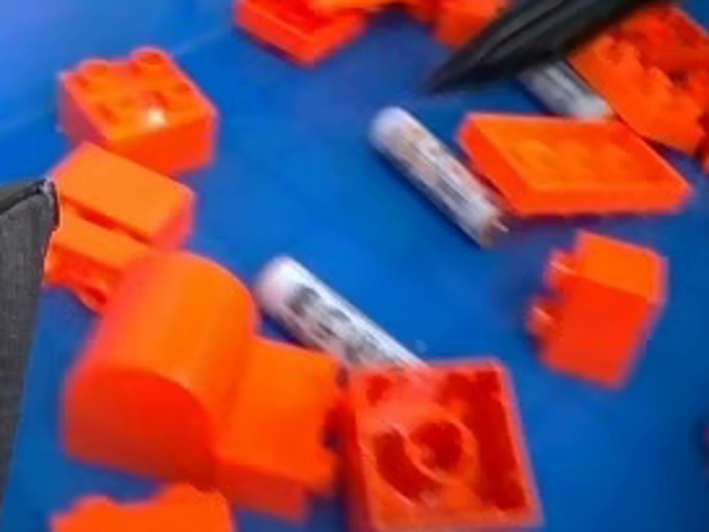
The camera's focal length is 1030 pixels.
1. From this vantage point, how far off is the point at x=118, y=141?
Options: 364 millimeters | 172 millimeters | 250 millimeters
250 millimeters
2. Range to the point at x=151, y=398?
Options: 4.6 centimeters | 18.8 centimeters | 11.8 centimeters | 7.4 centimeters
18.8 centimeters
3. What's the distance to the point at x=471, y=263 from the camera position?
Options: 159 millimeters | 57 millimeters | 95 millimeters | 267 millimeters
267 millimeters
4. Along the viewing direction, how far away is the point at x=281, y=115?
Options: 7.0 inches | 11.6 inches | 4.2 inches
11.6 inches
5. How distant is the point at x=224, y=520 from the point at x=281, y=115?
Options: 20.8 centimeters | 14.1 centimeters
14.1 centimeters
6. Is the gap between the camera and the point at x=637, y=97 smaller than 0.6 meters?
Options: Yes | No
Yes
